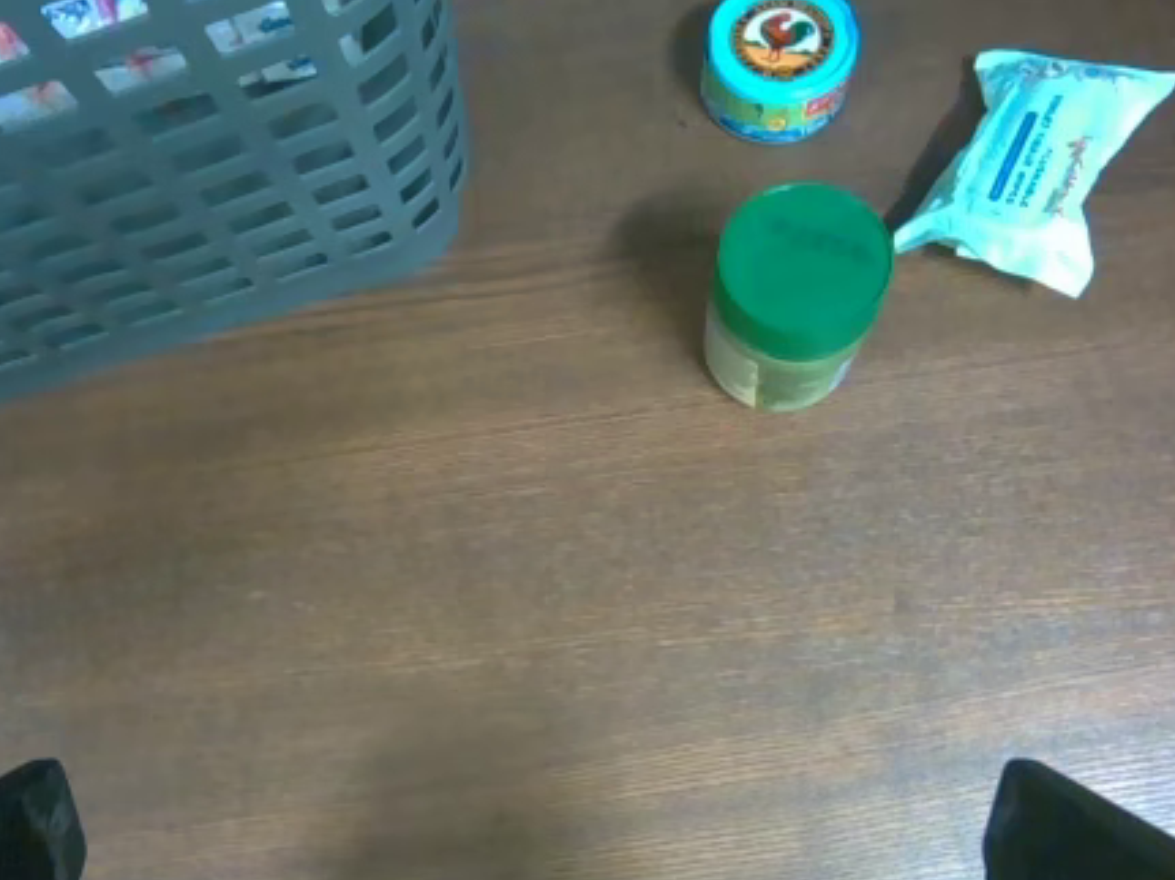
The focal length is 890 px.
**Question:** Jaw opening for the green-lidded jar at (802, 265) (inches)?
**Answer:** Around 2.4 in

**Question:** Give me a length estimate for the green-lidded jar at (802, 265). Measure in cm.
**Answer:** Around 9.8 cm

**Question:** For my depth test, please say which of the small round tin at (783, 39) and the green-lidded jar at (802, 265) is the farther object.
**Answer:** The small round tin

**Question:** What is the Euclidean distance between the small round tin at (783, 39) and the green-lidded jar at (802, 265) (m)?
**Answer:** Around 0.162 m

